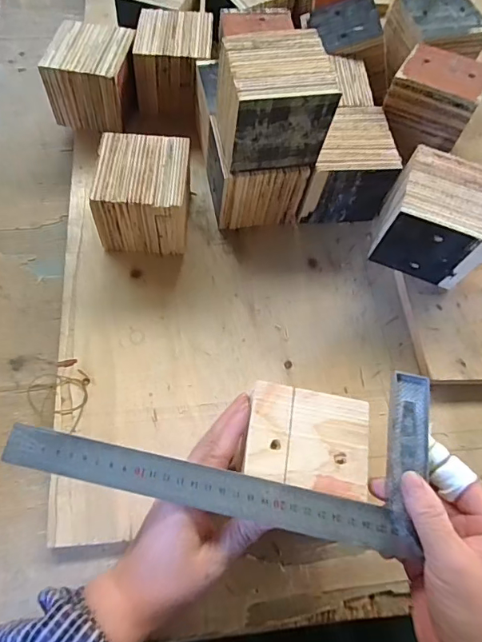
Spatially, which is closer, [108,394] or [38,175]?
[108,394]

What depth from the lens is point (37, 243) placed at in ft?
1.687

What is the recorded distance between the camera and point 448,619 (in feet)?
0.966

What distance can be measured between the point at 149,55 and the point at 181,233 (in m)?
0.235

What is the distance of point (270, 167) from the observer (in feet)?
1.469

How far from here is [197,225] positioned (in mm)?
527

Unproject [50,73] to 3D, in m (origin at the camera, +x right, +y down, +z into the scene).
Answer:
(-0.223, -0.292, 0.497)

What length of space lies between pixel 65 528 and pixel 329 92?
1.420ft

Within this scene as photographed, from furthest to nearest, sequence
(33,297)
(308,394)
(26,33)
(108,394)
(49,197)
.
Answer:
(26,33), (49,197), (33,297), (108,394), (308,394)

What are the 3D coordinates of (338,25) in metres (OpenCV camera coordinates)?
(0.122, -0.372, 0.555)

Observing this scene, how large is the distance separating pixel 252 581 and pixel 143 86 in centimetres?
55.6

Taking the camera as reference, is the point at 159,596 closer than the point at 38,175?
Yes

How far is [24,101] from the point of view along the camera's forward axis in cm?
60.0

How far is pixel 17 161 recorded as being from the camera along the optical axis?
56.1 centimetres

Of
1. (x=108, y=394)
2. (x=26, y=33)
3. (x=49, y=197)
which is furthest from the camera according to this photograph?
(x=26, y=33)

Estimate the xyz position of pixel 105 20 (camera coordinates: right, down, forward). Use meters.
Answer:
(-0.215, -0.481, 0.676)

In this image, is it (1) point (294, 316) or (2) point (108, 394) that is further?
(1) point (294, 316)

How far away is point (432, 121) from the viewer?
19.97 inches

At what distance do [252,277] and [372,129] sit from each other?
20.5cm

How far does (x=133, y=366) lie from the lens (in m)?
0.454

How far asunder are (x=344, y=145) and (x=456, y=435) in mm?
304

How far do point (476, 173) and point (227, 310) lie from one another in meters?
0.279

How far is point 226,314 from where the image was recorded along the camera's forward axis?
48.5 centimetres
